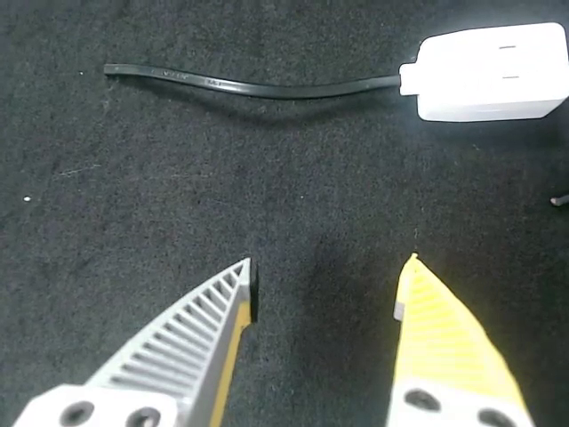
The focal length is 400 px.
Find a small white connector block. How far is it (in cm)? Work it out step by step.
Pixel: (500, 73)
Edge pixels: (480, 28), (488, 120)
Apparent size = √((488 − 480)² + (120 − 28)²) = 92 px
Actual size ≈ 3.4 cm
Distance from the camera = focal length × actual size / apparent size = 400 × 3.4 / 92 = 14.8 cm
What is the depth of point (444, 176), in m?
0.160
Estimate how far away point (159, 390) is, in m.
0.079
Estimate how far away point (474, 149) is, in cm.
16.1
